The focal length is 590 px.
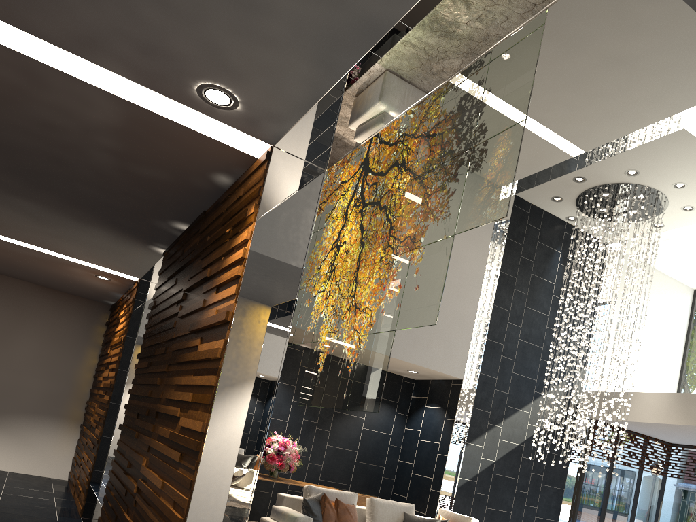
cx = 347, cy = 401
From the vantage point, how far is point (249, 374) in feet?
9.66

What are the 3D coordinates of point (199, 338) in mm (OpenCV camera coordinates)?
(-850, -364, 3354)

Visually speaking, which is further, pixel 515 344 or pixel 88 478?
pixel 515 344

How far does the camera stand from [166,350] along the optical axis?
4.23 meters

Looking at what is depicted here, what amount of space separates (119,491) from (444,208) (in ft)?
10.6

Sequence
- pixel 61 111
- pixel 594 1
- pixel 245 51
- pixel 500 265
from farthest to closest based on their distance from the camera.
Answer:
1. pixel 500 265
2. pixel 594 1
3. pixel 61 111
4. pixel 245 51

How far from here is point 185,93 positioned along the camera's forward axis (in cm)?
266

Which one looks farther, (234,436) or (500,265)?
(500,265)

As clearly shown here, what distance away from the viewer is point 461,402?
9.05 meters

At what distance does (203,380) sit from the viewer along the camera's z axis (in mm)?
3010

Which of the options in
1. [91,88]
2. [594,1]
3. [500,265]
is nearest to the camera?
[91,88]

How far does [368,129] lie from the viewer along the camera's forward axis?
2.63 metres

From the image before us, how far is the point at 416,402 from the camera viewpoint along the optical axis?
10.0 m

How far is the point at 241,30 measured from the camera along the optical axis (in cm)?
215

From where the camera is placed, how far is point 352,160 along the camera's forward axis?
526cm

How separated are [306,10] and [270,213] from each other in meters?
1.09

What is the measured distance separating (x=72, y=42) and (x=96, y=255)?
13.0ft

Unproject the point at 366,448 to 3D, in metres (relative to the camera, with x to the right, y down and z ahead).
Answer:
(0.30, 0.77, 9.78)

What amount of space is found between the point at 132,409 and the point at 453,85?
11.4ft

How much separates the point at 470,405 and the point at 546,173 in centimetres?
360

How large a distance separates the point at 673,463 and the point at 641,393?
251 centimetres

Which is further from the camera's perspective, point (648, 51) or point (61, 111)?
point (648, 51)

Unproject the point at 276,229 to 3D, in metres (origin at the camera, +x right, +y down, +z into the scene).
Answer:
(-0.36, -0.88, 2.99)
